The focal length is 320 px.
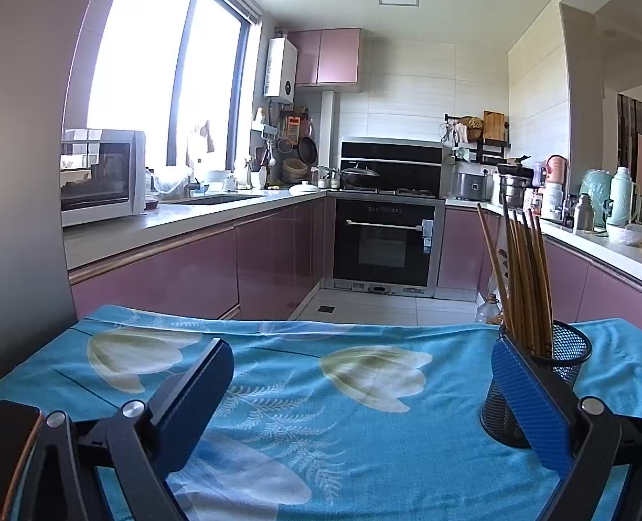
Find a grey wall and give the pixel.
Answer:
[1, 146]

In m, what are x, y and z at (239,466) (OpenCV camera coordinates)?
(-0.071, 0.166, 0.217)

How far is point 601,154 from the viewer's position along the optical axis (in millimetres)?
1296

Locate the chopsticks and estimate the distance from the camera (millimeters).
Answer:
(524,277), 268 millimeters

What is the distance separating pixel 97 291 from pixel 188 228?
38.6cm

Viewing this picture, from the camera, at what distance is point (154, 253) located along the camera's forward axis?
76.4 centimetres

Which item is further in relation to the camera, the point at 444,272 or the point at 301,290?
the point at 444,272

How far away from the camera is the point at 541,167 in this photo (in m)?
1.628

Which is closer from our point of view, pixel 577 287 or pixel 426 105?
pixel 577 287

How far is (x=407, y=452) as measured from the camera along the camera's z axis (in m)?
0.235

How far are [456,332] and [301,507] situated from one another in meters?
0.330

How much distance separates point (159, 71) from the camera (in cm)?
139.8

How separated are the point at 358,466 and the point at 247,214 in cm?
116.0

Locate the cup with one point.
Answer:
[507,417]

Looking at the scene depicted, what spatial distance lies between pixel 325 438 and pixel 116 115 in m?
1.591

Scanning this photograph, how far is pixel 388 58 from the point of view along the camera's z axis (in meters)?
2.588

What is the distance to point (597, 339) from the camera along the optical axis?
364 millimetres

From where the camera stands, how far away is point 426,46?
8.059ft

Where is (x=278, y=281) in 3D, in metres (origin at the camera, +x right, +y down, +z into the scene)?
(-0.229, 0.110, 1.717)

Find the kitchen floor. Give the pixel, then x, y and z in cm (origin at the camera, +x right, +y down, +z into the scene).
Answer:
(369, 311), at (34.2, 36.6, 227.3)

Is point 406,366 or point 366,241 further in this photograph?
point 366,241
